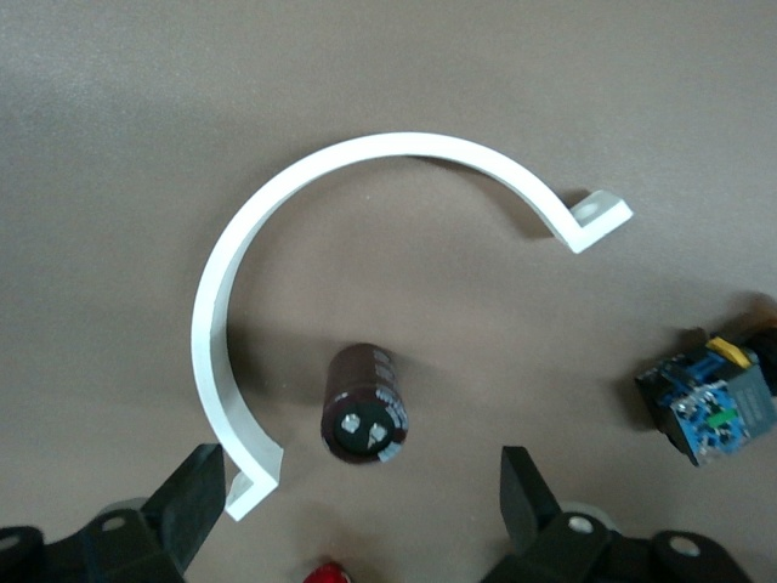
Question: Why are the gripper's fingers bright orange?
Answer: They're black, not orange.

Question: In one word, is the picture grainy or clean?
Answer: Grainy

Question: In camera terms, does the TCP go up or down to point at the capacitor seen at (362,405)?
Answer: Up, as the camera sees it.

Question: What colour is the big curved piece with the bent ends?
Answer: The curved piece is white.

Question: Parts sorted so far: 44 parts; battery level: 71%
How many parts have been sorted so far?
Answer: So far, 44 parts have been sorted.

